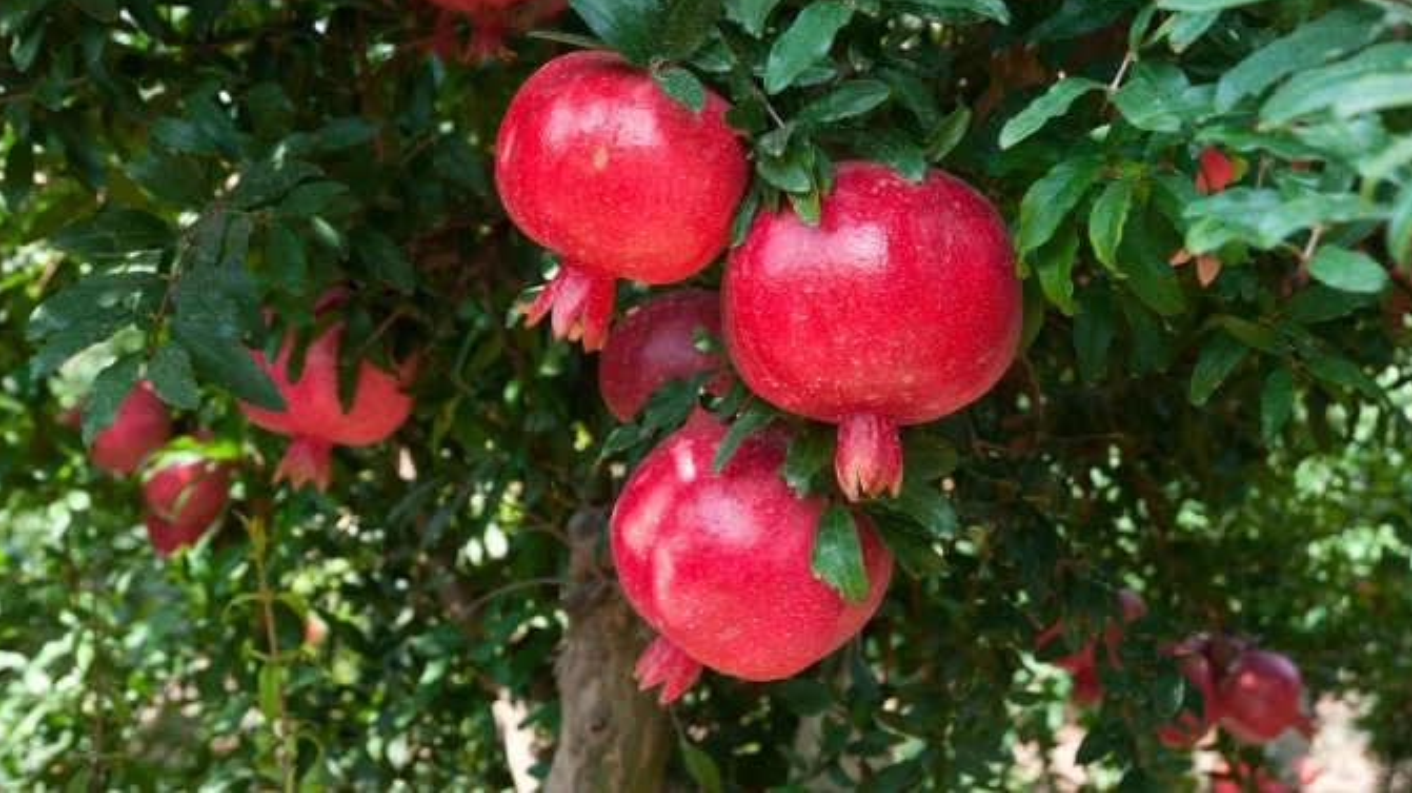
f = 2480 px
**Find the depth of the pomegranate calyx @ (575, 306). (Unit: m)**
Depth: 0.841 metres.

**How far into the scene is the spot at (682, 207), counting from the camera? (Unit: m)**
Around 0.788 metres.

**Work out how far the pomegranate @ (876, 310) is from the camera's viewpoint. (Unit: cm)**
77.3 centimetres from the camera.

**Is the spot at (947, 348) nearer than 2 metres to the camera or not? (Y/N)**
Y

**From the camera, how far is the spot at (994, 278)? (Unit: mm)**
Around 794 millimetres.

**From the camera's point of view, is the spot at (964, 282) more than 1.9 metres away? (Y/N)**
N

